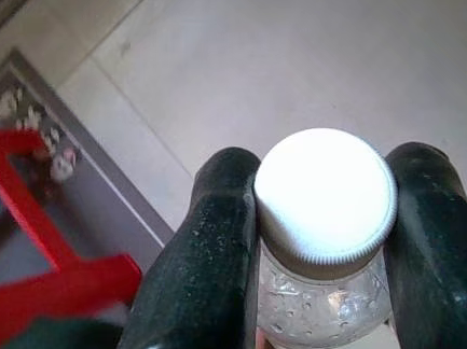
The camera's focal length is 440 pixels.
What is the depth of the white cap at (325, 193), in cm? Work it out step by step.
True size ≈ 2.9 cm
Endpoints: (317, 128), (337, 278)
Apparent size = √((337 − 317)² + (278 − 128)²) = 151 px
Depth = focal length × true size ÷ apparent size = 440 × 2.9 ÷ 151 = 8.5 cm
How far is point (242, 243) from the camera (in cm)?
6.6
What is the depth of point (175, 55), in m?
0.733
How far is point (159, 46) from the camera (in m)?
0.739
